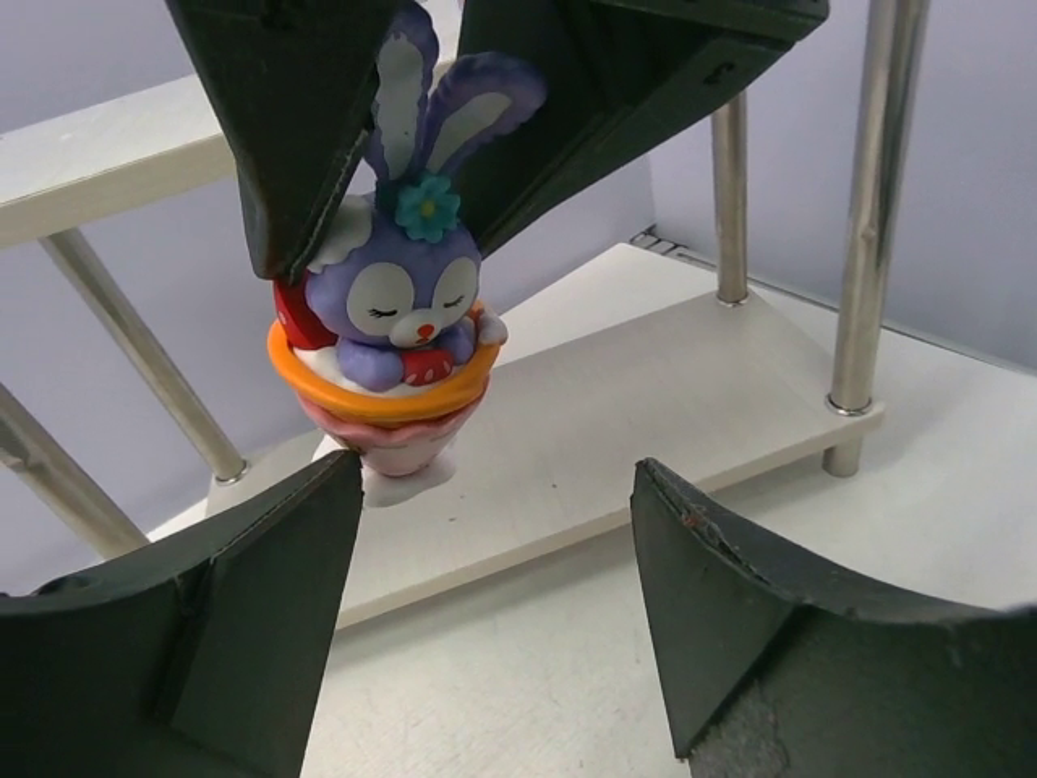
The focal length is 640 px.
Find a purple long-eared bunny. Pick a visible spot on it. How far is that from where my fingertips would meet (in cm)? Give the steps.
Where the fingertips would meet: pixel (493, 469), depth: about 14.9 cm
Purple long-eared bunny: pixel (394, 282), depth: about 11.5 cm
Ahead = object depth - fingertip depth = 11.5 - 14.9 = -3.4 cm
Right of the fingertips: about -1.7 cm
Down from the fingertips: about -3.8 cm
Straight-line distance = sqrt(ahead^2 + right^2 + down^2) = sqrt((-3.4)^2 + (-1.7)^2 + (-3.8)^2) = 5.4 cm
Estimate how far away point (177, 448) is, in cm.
61.7
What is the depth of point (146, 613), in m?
0.06
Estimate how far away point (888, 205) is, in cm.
34.5
